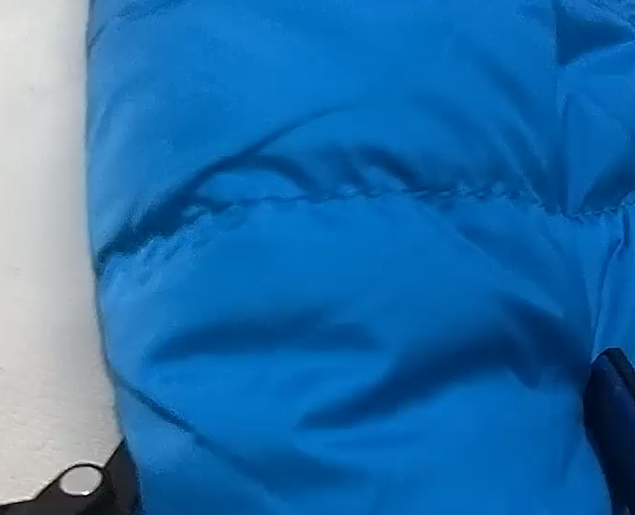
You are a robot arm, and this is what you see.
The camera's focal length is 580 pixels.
Find a bright blue puffy jacket and give the pixel. If something is missing from the image, reply "unknown". -> (366, 171)
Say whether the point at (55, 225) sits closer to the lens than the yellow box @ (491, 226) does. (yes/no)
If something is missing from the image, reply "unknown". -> unknown
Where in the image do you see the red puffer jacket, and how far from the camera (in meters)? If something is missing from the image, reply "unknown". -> unknown
